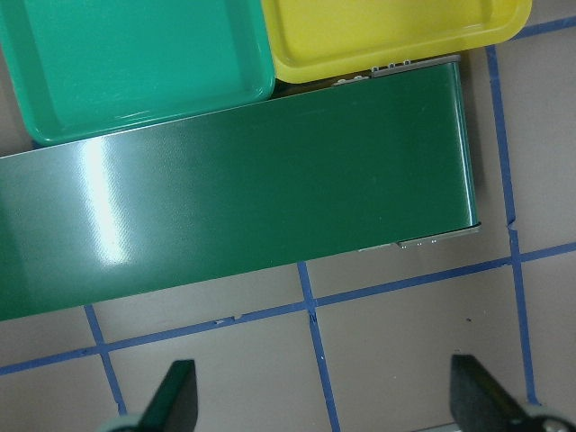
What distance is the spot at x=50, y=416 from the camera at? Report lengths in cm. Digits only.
50.3
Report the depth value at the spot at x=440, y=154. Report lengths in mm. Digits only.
381
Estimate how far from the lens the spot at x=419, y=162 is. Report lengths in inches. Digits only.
15.0
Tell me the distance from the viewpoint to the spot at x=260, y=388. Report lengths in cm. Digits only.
50.1
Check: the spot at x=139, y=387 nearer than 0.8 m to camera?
yes
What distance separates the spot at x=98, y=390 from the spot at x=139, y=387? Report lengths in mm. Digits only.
50
